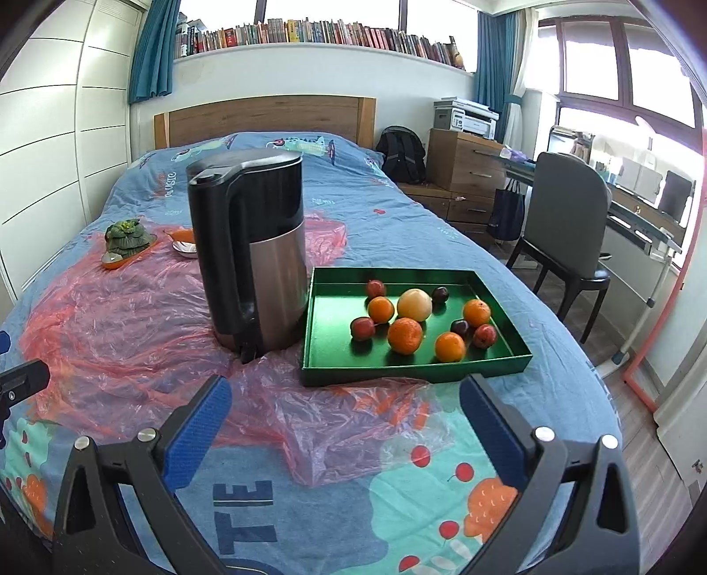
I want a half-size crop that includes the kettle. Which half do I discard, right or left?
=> right
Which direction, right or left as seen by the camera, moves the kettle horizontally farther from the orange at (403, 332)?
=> left
